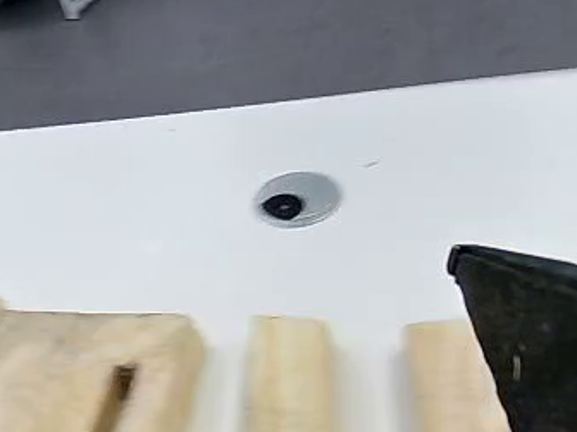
Which one is deeper in the image, the spot at pixel (279, 425) or the spot at pixel (104, 262)?
=> The spot at pixel (104, 262)
Would the spot at pixel (531, 190) be farther from the viewpoint than the spot at pixel (131, 350)?
=> Yep
Looking from the camera, how much further away is the spot at pixel (9, 327) than the spot at pixel (95, 400) (millimetres)? A rough figure will do. Don't use digits.
=> Forty-one millimetres
Compute the depth of the spot at pixel (147, 253) in camera coordinates. I need it in millimetres. A rough figure will do. Don't use digits.
=> Three hundred thirty-eight millimetres
